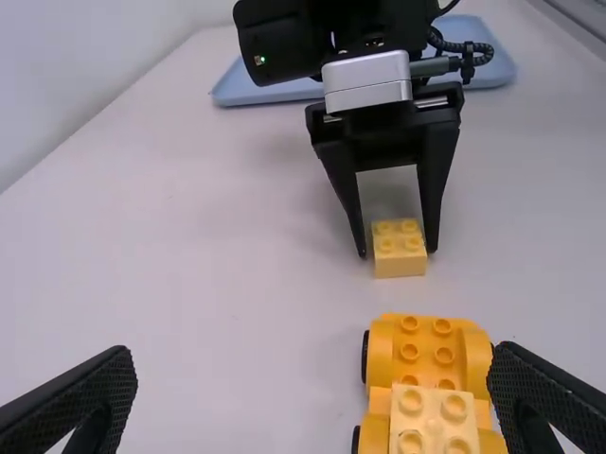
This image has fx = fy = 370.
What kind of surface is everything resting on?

Everything is resting on a plain, pale, smooth tabletop.

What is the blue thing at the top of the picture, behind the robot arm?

A light blue tray

How far is the point @ [434, 418] from me, looking through this camera? No need to be exact. Use a full sentence.

From the lens, the point @ [434, 418] is about 14 centimetres away.

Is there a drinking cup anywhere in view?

No, there isn't.

